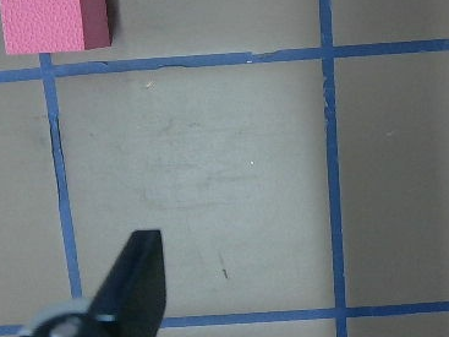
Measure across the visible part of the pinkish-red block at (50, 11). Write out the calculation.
Physical size ~ 7.6 cm
Edges: (2, 15), (105, 8)
Size in pixels = sqrt((105 - 2)**2 + (15 - 8)**2) = 103 px
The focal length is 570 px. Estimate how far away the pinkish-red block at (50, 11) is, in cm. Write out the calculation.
Distance from the camera = focal length * physical size / size in pixels = 570 * 7.6 / 103 = 42.1 cm
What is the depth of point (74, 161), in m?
0.50
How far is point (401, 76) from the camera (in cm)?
48.5
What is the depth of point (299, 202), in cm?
50.6
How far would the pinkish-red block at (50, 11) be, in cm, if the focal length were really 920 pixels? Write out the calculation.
Distance from the camera = focal length * physical size / size in pixels = 920 * 7.6 / 103 = 67.9 cm
